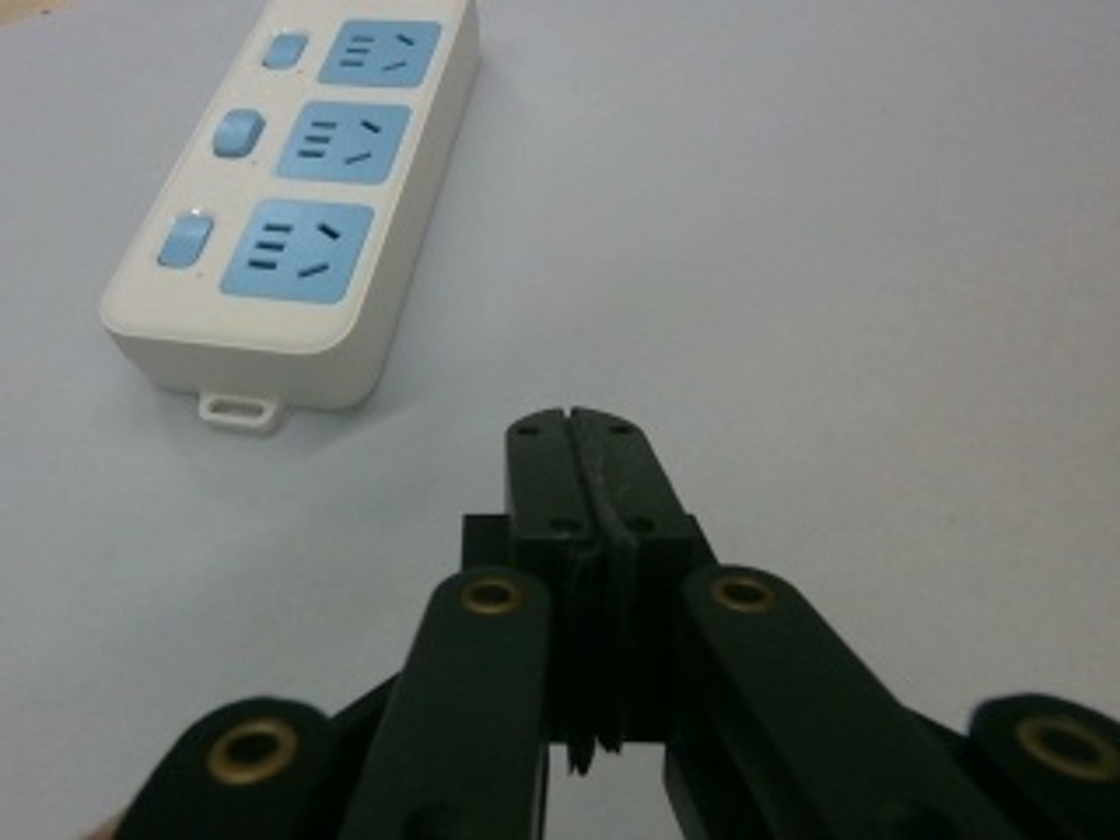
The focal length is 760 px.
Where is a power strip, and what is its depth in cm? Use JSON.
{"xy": [253, 302], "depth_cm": 19.3}
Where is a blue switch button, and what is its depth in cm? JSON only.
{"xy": [183, 243], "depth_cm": 20.4}
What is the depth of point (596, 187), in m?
0.245
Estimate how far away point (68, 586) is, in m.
0.189
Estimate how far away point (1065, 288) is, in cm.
21.6
